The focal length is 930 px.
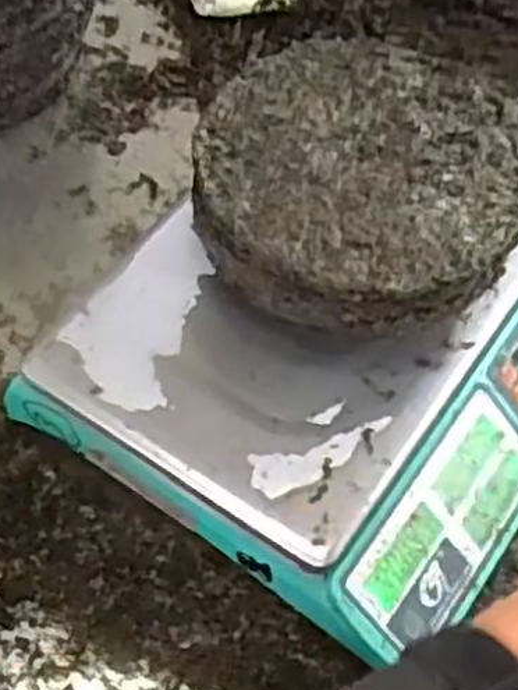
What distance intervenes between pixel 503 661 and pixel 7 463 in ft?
1.531

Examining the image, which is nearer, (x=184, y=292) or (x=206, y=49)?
(x=184, y=292)

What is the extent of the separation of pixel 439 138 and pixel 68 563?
37.6cm

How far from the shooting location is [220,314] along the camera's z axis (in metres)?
0.642

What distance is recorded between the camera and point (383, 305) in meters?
0.569

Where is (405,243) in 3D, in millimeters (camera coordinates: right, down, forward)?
(85, -59, 576)

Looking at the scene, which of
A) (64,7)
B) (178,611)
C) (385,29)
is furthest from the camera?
(385,29)

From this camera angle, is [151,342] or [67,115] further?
[67,115]

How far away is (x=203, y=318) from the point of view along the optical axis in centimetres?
63.7

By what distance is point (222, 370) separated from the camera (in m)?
0.614

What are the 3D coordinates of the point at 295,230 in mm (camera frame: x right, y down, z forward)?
(21, -68, 577)

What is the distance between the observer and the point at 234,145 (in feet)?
2.004

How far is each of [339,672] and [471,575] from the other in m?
0.107

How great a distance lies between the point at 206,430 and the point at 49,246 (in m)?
0.293

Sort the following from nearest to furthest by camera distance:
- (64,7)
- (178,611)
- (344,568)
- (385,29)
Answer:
(344,568)
(178,611)
(64,7)
(385,29)

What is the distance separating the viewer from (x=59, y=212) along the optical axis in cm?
81.5

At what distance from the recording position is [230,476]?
22.45 inches

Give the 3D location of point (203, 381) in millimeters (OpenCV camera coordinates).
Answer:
(-36, 24, 605)

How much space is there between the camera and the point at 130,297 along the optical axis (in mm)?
629

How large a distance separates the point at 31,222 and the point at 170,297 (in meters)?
0.232

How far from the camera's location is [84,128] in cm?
87.9

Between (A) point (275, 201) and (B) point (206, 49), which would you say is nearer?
(A) point (275, 201)
